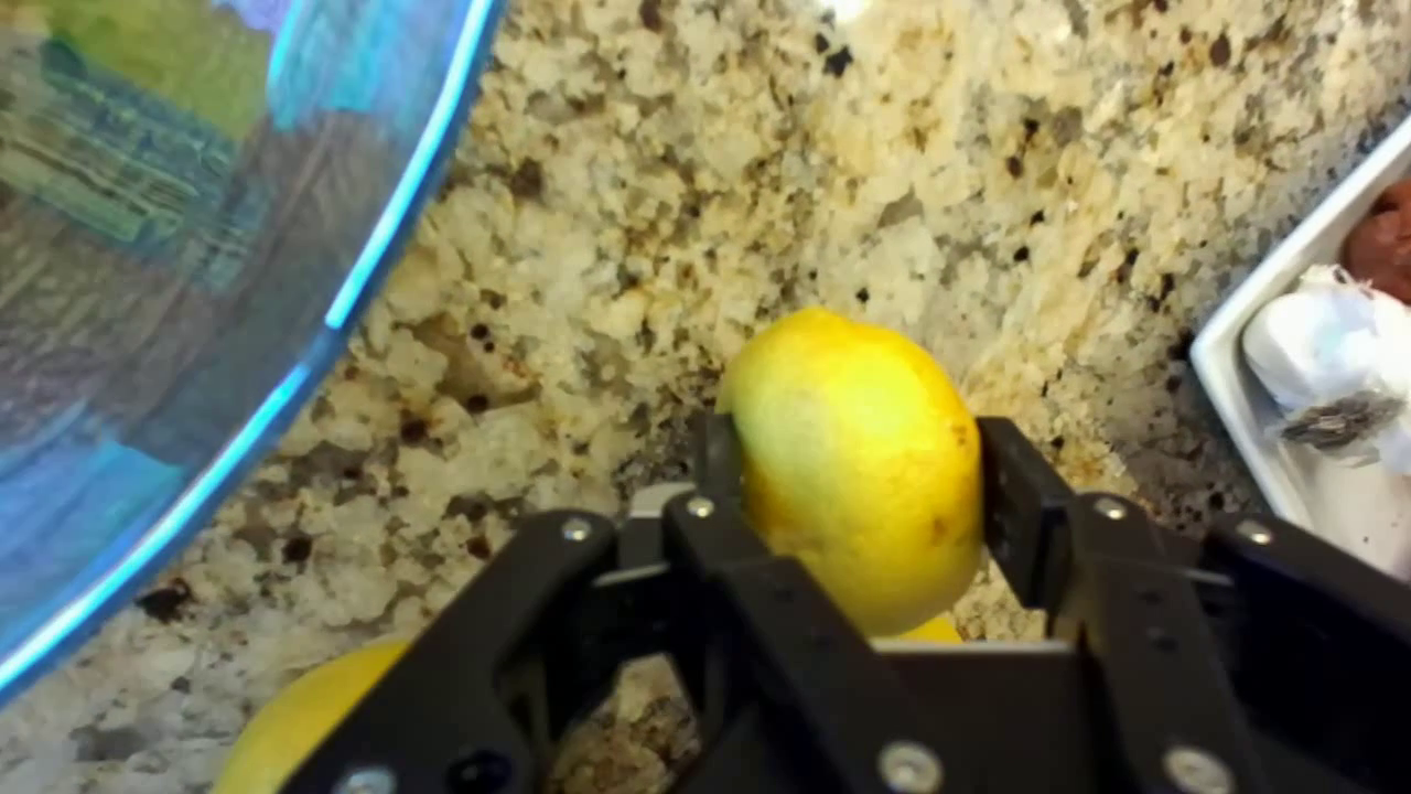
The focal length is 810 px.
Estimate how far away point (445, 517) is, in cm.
19.5
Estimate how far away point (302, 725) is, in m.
0.16
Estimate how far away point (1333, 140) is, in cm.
25.3
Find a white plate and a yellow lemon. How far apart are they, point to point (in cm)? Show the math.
White plate: at (1349, 503), depth ~ 28.3 cm
Yellow lemon: at (854, 422), depth ~ 15.1 cm
Difference across the image ~ 19.9 cm
Depth difference = 28.3 - 15.1 = 13.2 cm
Straight-line distance = sqrt(difference across the image**2 + depth difference**2) = sqrt(19.9**2 + 13.2**2) = 23.9 cm
